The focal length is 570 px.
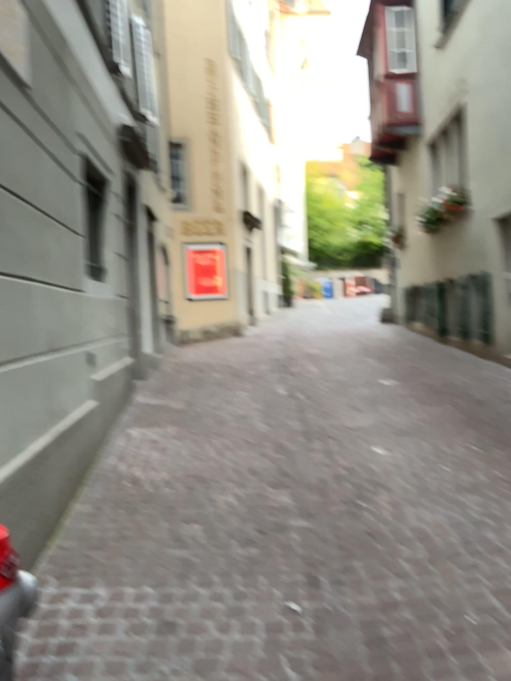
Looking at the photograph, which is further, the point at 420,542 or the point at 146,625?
the point at 420,542

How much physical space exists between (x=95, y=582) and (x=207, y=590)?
1.72 feet

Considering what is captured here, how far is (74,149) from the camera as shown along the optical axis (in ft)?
13.5

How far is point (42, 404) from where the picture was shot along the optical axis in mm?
3045

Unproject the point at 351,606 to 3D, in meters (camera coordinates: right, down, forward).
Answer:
(0.40, 1.13, 2.42)

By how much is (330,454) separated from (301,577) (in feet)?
5.84

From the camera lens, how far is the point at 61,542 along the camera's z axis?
3.03 m

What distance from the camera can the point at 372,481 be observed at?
3.81 m

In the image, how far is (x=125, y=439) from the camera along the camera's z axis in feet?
16.0

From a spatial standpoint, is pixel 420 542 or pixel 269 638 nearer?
pixel 269 638

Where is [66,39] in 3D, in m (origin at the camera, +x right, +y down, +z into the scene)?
(-1.35, -2.12, 4.07)

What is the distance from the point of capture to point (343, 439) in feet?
15.6

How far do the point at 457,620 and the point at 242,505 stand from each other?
4.99ft

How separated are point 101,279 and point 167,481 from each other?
1.91 m

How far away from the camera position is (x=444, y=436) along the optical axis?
4617 mm

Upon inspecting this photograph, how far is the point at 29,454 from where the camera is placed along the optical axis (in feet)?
8.98

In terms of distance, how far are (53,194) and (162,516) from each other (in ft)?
6.71

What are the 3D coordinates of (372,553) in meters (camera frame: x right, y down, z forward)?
(0.58, 1.07, 2.86)

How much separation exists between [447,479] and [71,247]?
116 inches

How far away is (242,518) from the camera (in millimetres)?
3312
